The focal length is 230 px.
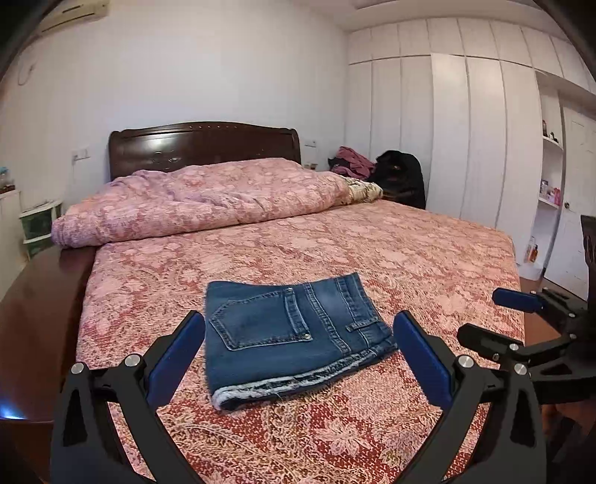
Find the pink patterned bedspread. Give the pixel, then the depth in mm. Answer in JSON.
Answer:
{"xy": [427, 261], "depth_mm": 617}

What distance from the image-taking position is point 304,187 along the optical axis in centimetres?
115.5

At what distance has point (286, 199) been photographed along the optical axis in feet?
3.332

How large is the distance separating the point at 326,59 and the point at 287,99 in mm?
953

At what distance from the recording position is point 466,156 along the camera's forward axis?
5.425 ft

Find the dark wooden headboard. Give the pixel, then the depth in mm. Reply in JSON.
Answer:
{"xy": [204, 143], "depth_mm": 1642}

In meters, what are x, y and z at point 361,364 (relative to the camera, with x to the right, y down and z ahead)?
(0.090, 0.159, 0.282)

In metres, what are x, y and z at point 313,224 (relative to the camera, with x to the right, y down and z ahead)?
(0.065, -0.101, 0.917)

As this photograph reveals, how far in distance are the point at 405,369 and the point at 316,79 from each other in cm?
293.2

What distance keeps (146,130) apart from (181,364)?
1912mm

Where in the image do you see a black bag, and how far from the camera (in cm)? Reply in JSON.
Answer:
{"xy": [401, 180], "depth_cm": 202.5}

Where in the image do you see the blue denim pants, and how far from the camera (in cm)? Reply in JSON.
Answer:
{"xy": [294, 335], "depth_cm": 30.5}

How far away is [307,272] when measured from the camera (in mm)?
540

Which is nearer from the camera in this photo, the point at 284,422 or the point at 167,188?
the point at 284,422

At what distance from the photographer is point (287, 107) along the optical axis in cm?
210.4

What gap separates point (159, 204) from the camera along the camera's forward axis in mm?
769

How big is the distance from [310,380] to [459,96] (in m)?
2.635

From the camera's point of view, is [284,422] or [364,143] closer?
[284,422]

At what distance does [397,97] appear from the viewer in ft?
6.672

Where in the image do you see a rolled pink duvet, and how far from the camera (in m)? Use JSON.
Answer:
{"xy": [202, 197], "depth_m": 0.901}

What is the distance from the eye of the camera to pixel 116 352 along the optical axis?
244mm
